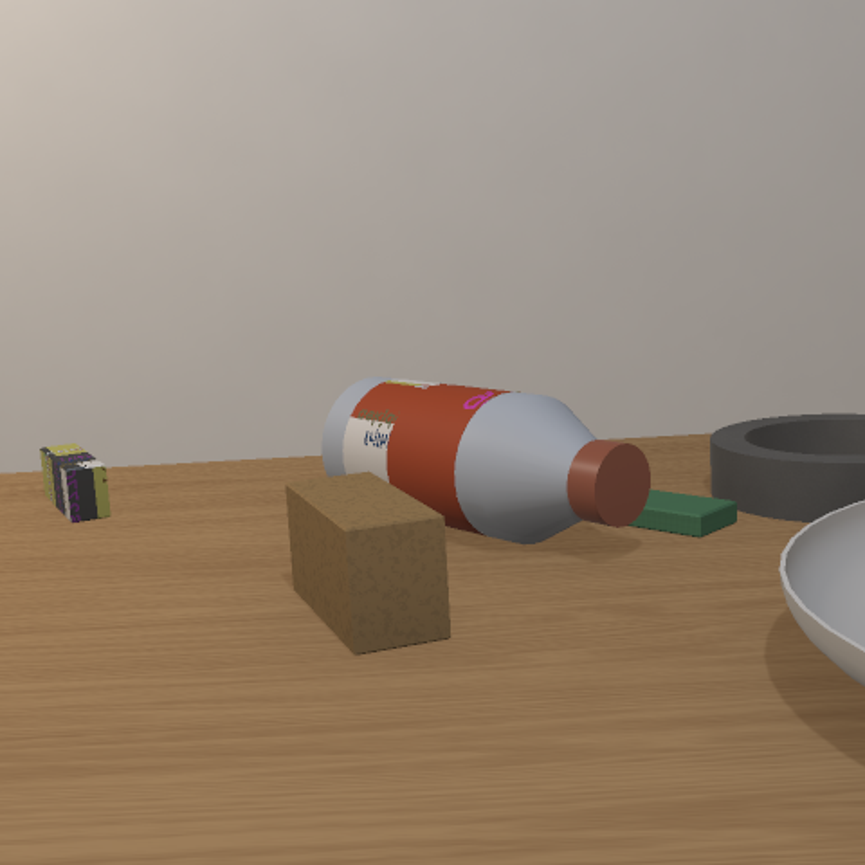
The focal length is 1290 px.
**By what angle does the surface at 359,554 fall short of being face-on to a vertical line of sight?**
90 degrees

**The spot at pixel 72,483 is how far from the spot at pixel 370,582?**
230 millimeters

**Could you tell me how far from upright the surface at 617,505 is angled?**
0 degrees

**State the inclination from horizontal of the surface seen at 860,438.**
90 degrees

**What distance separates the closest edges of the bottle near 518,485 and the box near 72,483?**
101 millimeters

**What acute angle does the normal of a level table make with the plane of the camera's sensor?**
11 degrees

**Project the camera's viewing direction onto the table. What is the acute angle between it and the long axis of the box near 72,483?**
26 degrees

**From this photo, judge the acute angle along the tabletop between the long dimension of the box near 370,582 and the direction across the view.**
69 degrees

